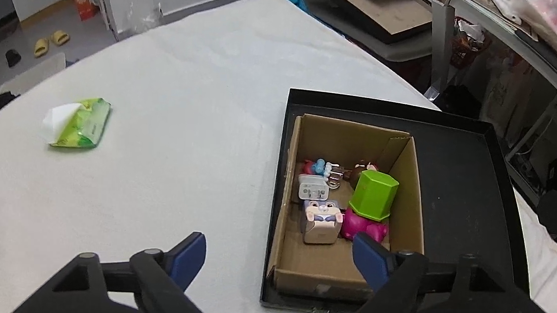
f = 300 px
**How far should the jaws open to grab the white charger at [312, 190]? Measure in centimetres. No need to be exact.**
I'd say 4 cm.

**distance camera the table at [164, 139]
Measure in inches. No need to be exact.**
I'd estimate 17 in.

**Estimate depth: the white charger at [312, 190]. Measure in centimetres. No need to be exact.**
That's 34 cm.

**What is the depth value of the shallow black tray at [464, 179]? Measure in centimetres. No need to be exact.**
42 cm, roughly.

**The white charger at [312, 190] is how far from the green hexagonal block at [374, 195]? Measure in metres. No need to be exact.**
0.07 m

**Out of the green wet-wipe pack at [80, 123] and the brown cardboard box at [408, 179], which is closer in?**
The brown cardboard box, by the look of it.

